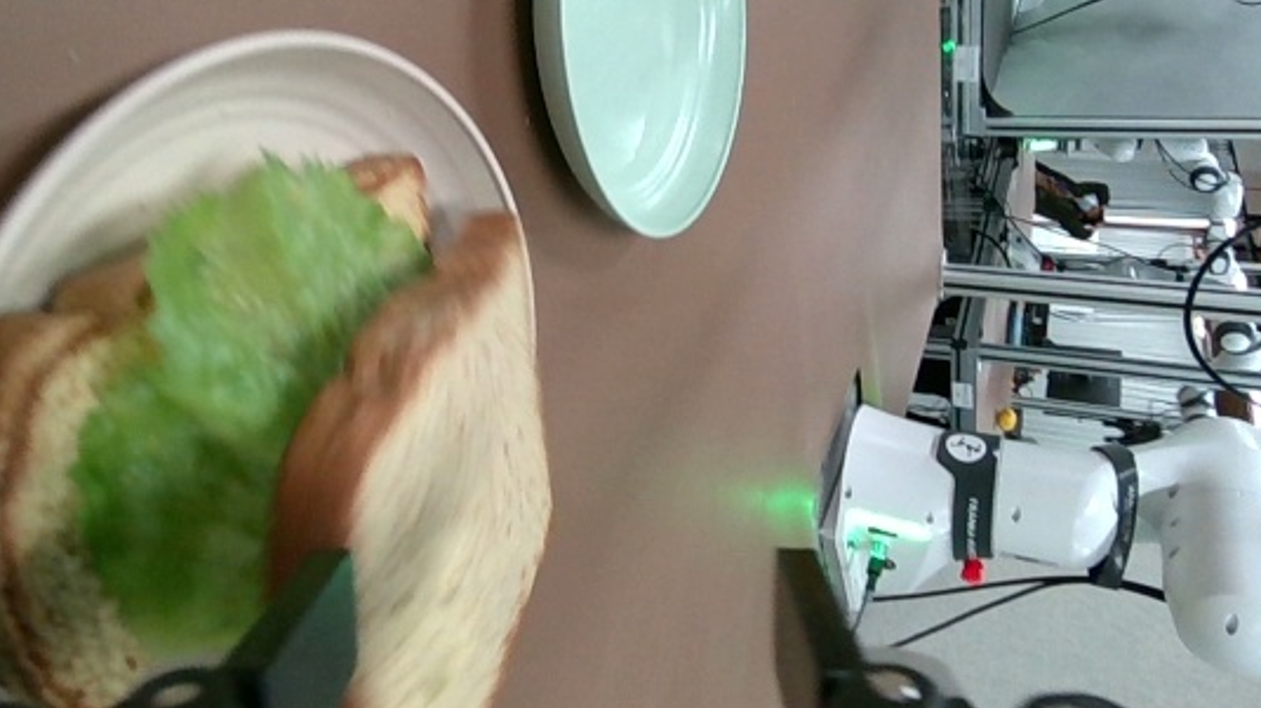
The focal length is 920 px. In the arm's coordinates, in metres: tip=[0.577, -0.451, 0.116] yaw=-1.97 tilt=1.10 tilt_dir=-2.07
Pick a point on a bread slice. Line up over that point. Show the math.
Bread slice: at (415, 464)
Spot straight below the gripper: (392, 535)
Gap right in the picture ≈ 0.009 m
Gap up in the picture ≈ 0.012 m
Picture right, in the arm's axes = (cos(yaw), sin(yaw)) = (cos(-1.97), sin(-1.97)) = (-0.389, -0.921)
Picture up, in the arm's axes = (-sin(yaw), cos(yaw)) = (0.921, -0.389)
Move = gap right * picture right + gap up * picture up = 0.009 * (-0.389, -0.921) + 0.012 * (0.921, -0.389) = (0.008, -0.013) m
Target = tip + move = (0.577, -0.451) + (0.008, -0.013) = (0.585, -0.464) m
Length of the move = sqrt(0.008^2 + (-0.013)^2) = 0.015 m
Lined up to begin with (within 0.02 m)? 0.015 < 0.02, so yes
